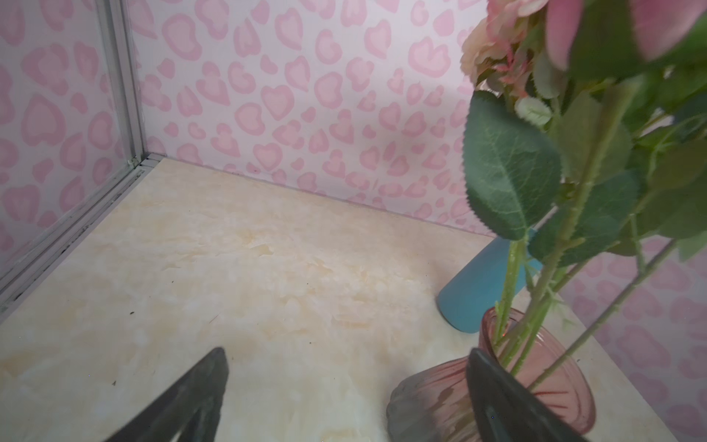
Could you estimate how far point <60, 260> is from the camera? 35.1 cm
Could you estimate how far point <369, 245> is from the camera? 59.7 cm
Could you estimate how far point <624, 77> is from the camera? 8.0 cm
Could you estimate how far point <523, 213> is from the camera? 12.2 cm
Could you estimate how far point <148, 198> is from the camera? 48.1 cm
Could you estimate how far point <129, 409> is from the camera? 26.7 cm
